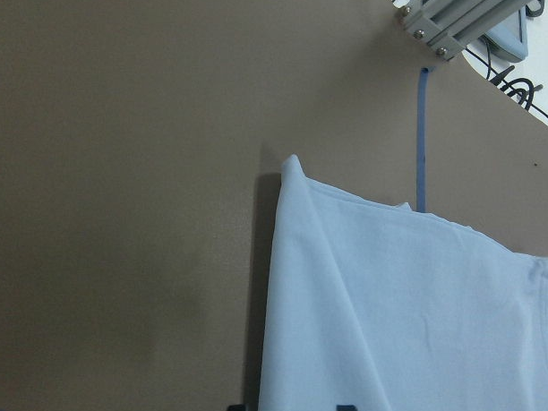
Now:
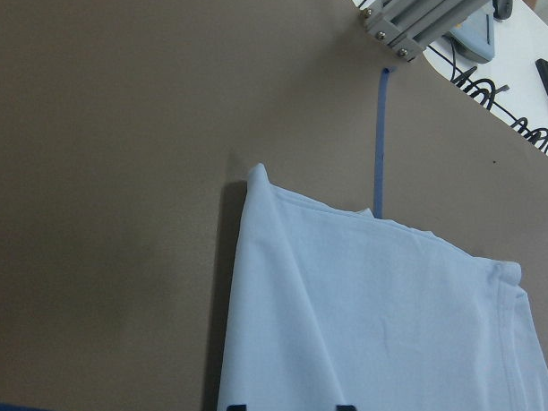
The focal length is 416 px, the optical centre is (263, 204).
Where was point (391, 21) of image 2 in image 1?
[431, 18]
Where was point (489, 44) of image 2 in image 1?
[521, 42]
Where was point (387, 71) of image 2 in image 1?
[426, 70]
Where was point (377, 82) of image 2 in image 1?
[416, 82]
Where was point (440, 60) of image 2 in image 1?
[474, 60]
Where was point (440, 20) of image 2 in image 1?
[481, 18]
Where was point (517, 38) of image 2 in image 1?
out of view
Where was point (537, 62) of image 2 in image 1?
out of view
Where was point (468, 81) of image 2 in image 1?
[503, 82]
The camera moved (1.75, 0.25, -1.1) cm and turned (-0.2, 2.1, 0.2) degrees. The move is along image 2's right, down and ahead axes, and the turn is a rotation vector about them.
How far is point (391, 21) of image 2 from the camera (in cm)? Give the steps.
Same point in image 1: (431, 18)
Lens distortion: small
Corrected for the turn = (431, 18) rotated by (0.2, -2.1, -0.2) degrees = (413, 18)
Disparity in x = 413 - 391 = 22 px
Pixels from centre = 413 - 263 = 150 px
Depth = (focal length * move right - pixels from centre * move ahead) / disparity = (416 * 1.75 - 150 * (-1.1)) / 22 = (728 - (-165)) / 22 = 893 / 22 = 40.6 cm
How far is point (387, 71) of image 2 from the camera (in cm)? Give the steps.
Same point in image 1: (426, 70)
Lens distortion: small
Corrected for the turn = (426, 70) rotated by (0.2, -2.1, -0.2) degrees = (408, 70)
Disparity in x = 408 - 387 = 21 px
Pixels from centre = 408 - 263 = 145 px
Depth = (focal length * move right - pixels from centre * move ahead) / disparity = (416 * 1.75 - 145 * (-1.1)) / 21 = (728 - (-159.5)) / 21 = 887.5 / 21 = 42.3 cm
